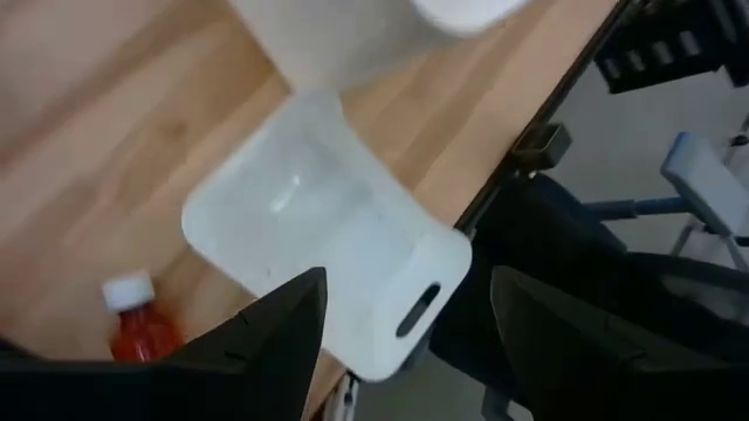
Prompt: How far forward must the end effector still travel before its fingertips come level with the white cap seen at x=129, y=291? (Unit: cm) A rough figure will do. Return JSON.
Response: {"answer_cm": 14}

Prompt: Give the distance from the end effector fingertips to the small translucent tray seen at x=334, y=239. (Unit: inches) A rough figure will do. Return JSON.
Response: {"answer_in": 9}

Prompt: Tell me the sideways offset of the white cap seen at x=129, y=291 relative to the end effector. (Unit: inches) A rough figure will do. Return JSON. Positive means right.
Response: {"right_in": -8}

